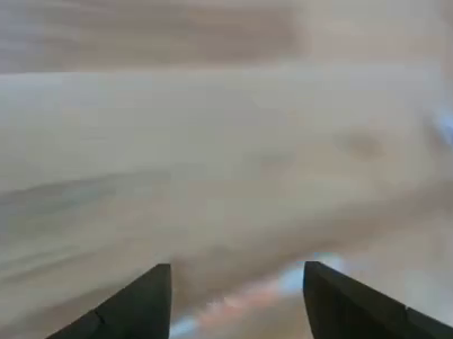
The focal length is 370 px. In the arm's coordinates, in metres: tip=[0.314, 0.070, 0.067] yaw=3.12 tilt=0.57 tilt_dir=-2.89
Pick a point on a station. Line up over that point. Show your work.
Station: at (240, 300)
Spot straight below the gripper: (143, 218)
Offset right in the image ≈ 0.059 m
Offset up in the image ≈ -0.058 m
Image right, in the arm's axes = (cos(yaw), sin(yaw)) = (cos(3.12), sin(3.12)) = (-1.000, 0.022)
Image up, in the arm's axes = (-sin(yaw), cos(yaw)) = (-0.022, -1.000)
Move = offset right * image right + offset up * image up = 0.059 * (-1.000, 0.022) + (-0.058) * (-0.022, -1.000) = (-0.058, 0.059) m
Target = tip + move = (0.314, 0.070) + (-0.058, 0.059) = (0.256, 0.129) m
Distance to move = sqrt((-0.058)^2 + 0.059^2) = 0.083 m
Lined up before moving (within 0.02 m)? 0.083 >= 0.02, so no
